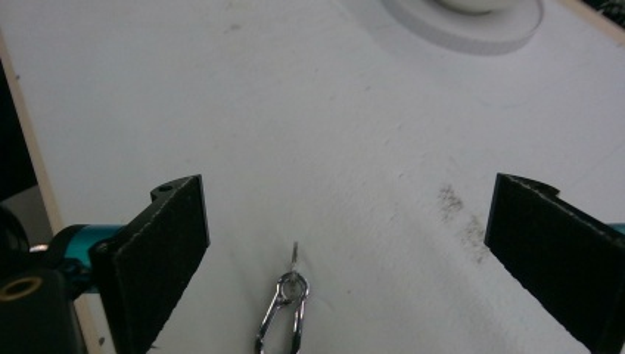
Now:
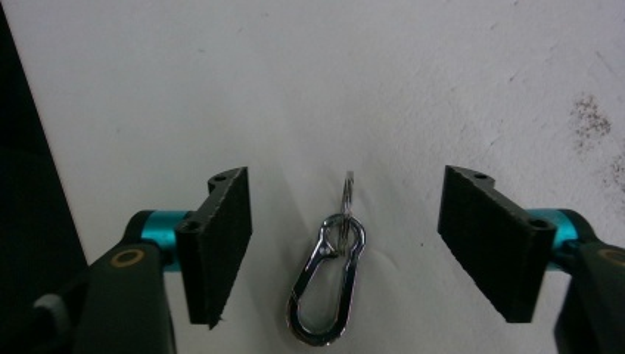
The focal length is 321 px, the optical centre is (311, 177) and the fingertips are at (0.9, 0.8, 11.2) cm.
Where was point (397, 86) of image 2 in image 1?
[326, 183]
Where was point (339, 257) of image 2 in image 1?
[291, 304]
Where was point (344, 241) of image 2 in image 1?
[294, 292]
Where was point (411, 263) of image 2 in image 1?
[343, 306]
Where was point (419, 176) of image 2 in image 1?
[344, 243]
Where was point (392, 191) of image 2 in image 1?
[326, 254]
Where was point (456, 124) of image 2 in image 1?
[367, 207]
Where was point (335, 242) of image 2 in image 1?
[288, 294]
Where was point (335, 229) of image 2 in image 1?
[287, 284]
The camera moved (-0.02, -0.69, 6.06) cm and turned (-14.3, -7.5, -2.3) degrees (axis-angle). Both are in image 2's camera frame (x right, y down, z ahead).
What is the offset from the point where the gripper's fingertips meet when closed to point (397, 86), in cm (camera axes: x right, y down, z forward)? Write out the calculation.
Match in image 1: (326, 183)
Lens distortion: small
Corrected for the turn = (326, 183) rotated by (14.3, 7.5, 2.3) degrees = (371, 102)
Shift in x = 371 - 397 = -26 px
Pixels from centre = 371 - 311 = 60 px
Depth = (focal length · move right - pixels from centre · move ahead) / shift = (321 · (-0.02) - 60 · 6.06) / (-26) = (-6.42 - 363.6) / (-26) = -370.02 / (-26) = 14.2 cm
Right of the camera = (x - centre x) · depth / focal length = (397 - 311) · 14.2 / 321 = 3.8 cm
Down from the camera = (y - centre y) · depth / focal length = (86 - 177) · 14.2 / 321 = -4.0 cm
From the fingertips = (right, down, depth) - fingertips = (3.8, -4.0, 14.2) - (0.9, 0.8, 11.2) = (2.9, -4.8, 3.0) cm
Would the fingertips close on that exact spot? no
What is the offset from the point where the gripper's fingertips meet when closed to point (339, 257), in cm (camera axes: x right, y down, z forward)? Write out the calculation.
Match in image 1: (291, 304)
Lens distortion: small
Corrected for the turn = (291, 304) rotated by (14.3, 7.5, 2.3) degrees = (330, 218)
Shift in y = 218 - 257 = -39 px
Pixels from centre = 218 - 177 = 41 px
Depth = (focal length · move down - pixels from centre · move ahead) / shift = (321 · (-0.69) - 41 · 6.06) / (-39) = (-221.49 - 248.46) / (-39) = -469.95 / (-39) = 12.0 cm
Right of the camera = (x - centre x) · depth / focal length = (339 - 311) · 12.0 / 321 = 1.0 cm
Down from the camera = (y - centre y) · depth / focal length = (257 - 177) · 12.0 / 321 = 3.0 cm
From the fingertips = (right, down, depth) - fingertips = (1.0, 3.0, 12.0) - (0.9, 0.8, 11.2) = (0.1, 2.2, 0.8) cm
Would the fingertips close on that exact spot? no
